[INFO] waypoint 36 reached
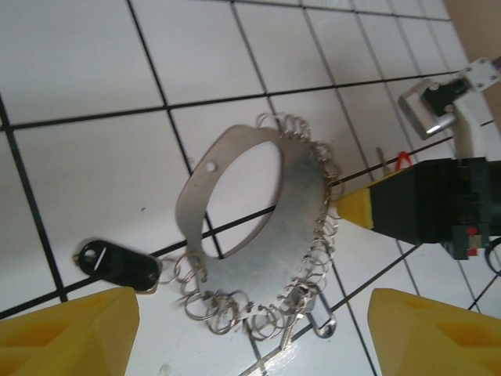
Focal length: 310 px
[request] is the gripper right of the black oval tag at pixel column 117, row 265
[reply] Yes.
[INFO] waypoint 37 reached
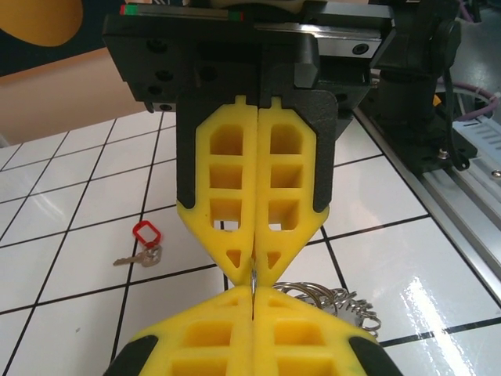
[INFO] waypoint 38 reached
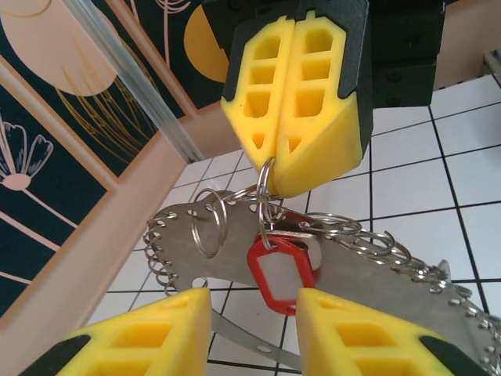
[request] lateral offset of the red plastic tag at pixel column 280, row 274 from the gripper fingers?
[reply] Right: 1.1 centimetres.
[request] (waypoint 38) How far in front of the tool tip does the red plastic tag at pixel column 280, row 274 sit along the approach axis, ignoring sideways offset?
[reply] 2.5 centimetres.
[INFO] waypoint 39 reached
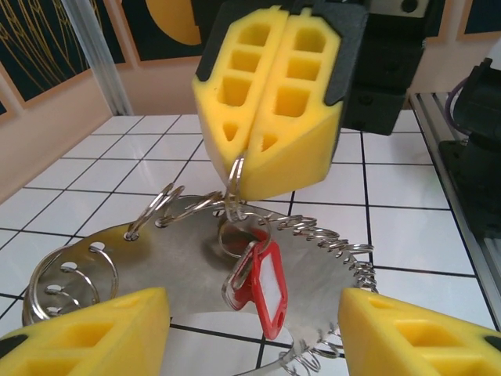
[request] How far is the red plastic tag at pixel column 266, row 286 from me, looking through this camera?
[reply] 11.7 centimetres.
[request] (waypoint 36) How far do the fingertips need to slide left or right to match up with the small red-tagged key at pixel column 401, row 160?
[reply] Right: 17.9 centimetres.
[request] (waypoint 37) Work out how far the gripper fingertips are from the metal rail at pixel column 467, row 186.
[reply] 30.1 centimetres.
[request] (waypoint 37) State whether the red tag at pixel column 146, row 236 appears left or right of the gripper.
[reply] Left.
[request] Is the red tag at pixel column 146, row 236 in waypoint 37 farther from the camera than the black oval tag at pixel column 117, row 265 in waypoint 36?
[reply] Yes.
